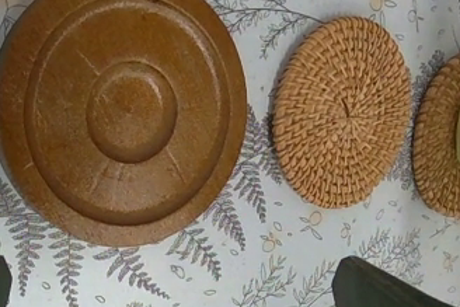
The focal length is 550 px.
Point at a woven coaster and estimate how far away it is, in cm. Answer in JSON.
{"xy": [342, 100], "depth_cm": 28.0}
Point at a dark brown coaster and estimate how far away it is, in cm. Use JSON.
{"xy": [118, 105], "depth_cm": 21.8}
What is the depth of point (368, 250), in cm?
32.2
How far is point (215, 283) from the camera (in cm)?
26.6
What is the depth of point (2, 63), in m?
0.187
